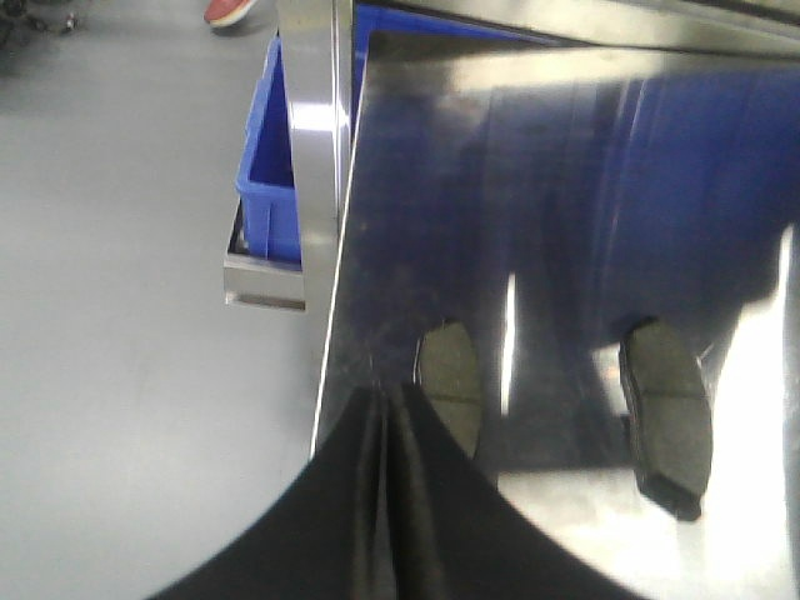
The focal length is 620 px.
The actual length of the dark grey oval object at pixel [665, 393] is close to 10.8 cm.
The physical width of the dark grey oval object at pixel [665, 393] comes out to 4.1 cm.
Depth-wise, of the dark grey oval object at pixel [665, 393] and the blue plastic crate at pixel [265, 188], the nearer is the dark grey oval object.
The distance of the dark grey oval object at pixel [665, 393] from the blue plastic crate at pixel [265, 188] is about 59.3 cm.
